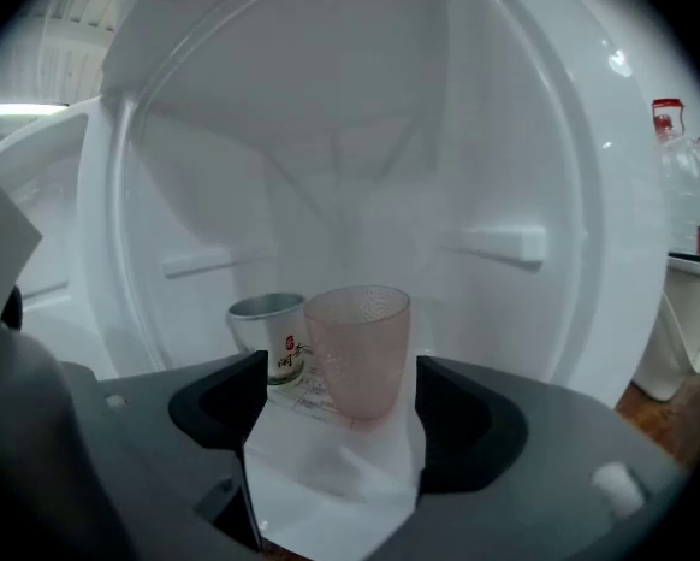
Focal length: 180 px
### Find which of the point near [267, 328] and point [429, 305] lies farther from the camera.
Point [429, 305].

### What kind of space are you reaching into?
A white, fridge-like compartment

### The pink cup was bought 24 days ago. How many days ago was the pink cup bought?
The pink cup was bought 24 days ago.

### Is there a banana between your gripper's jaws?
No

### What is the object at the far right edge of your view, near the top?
It is a clear plastic bottle or jug with a red cap and handle.

